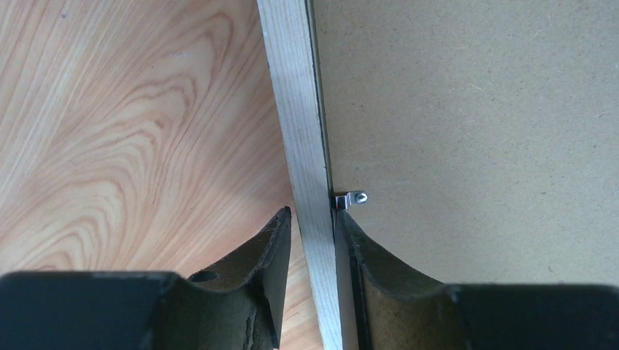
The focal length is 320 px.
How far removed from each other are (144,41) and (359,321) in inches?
4.97

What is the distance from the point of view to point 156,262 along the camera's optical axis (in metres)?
0.185

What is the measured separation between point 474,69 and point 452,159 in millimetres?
39

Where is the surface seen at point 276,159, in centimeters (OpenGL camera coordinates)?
(-1.8, 0.9, -14.7)

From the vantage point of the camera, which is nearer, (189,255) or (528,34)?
(528,34)

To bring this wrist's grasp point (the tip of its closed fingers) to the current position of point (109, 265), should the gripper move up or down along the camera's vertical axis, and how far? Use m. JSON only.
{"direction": "down", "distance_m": 0.035}

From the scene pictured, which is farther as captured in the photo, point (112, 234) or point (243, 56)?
point (112, 234)

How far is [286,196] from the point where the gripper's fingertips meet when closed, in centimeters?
1.8

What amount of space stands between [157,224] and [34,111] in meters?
0.074

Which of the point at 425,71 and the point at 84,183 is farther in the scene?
the point at 84,183

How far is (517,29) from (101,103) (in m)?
0.169

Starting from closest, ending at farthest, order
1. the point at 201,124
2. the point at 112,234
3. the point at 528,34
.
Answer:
1. the point at 528,34
2. the point at 201,124
3. the point at 112,234

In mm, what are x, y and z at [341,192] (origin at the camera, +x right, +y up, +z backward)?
(13, -7, -150)

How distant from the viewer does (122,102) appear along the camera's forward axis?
13.5 centimetres

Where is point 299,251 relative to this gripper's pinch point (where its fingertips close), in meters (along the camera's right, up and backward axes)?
(-0.007, -0.024, -0.029)

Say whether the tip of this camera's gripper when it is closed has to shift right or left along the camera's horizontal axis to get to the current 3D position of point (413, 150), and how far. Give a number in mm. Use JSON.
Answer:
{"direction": "right", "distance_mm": 44}

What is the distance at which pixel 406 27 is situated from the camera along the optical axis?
0.114 metres

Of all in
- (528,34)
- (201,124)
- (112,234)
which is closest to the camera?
(528,34)

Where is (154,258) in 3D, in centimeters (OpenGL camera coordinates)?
(-9.4, -4.7, -18.3)

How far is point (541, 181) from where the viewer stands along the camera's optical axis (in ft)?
0.468

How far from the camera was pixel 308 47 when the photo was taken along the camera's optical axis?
10.9 cm

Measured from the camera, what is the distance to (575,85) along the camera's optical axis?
0.122 metres

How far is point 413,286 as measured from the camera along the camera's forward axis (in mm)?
66

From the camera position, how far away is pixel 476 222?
0.155 m

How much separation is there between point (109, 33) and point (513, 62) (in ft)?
0.510

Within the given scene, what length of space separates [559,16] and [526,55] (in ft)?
0.049

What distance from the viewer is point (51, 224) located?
0.563 feet
